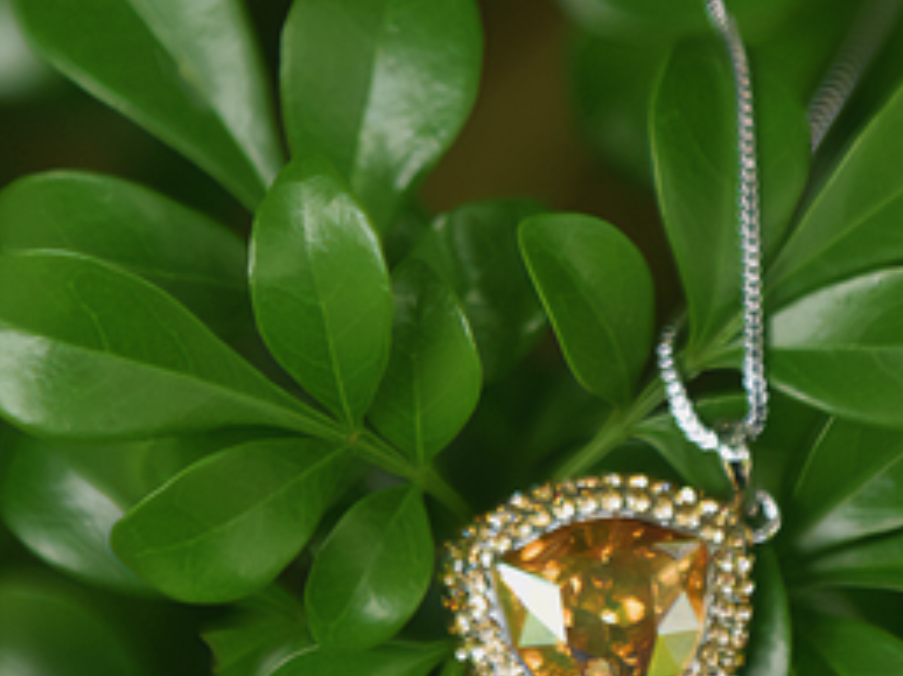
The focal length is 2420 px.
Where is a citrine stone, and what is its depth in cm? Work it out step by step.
Pixel: (607, 614)
Edge pixels: (519, 656), (708, 562)
Span in pixels = √((708 − 519)² + (656 − 562)²) = 211 px
Physical span ≈ 1.2 cm
Depth = focal length × physical span ÷ span in pixels = 2420 × 1.2 ÷ 211 = 13.8 cm
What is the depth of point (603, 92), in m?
0.170
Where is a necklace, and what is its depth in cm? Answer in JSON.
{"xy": [624, 551], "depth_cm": 13.7}
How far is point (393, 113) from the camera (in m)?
0.135
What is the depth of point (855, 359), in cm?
13.1
